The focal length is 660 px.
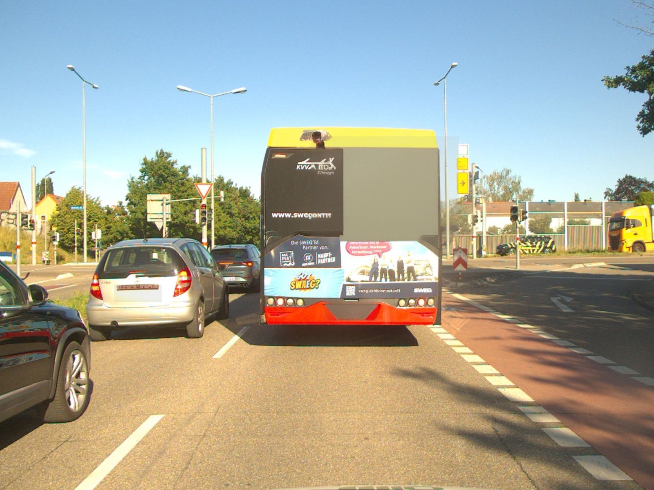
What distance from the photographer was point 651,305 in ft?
51.5

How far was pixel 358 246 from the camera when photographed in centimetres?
925

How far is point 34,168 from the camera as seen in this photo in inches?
1759

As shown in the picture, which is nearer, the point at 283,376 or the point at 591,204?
the point at 283,376

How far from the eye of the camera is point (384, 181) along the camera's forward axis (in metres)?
8.98

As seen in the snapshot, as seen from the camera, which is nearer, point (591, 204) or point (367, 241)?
point (367, 241)

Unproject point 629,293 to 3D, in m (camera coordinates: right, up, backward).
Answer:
(8.90, -1.37, -19.07)

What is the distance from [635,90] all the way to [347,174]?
8791mm

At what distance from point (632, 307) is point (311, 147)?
10.5 metres

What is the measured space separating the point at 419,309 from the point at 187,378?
10.8 ft

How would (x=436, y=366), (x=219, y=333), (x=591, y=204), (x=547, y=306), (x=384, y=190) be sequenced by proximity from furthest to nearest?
(x=591, y=204)
(x=547, y=306)
(x=219, y=333)
(x=384, y=190)
(x=436, y=366)

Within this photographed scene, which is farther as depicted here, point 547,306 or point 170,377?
point 547,306

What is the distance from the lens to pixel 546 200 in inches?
2533

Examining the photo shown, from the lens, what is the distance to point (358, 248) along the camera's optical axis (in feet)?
30.7

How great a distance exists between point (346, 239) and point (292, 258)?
79 cm

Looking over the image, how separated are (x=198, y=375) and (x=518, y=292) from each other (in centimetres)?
1433

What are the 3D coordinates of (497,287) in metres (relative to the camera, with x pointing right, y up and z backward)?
(5.73, -1.35, -21.95)

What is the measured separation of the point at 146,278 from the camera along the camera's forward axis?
34.2 ft

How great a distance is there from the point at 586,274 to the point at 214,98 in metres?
19.4

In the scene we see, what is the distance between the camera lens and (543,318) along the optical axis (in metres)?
13.4

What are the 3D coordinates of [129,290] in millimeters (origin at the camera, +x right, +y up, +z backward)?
(-3080, -676, -10453)

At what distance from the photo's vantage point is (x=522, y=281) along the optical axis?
24.5 meters

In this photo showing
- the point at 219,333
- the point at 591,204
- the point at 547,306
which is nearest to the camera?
the point at 219,333
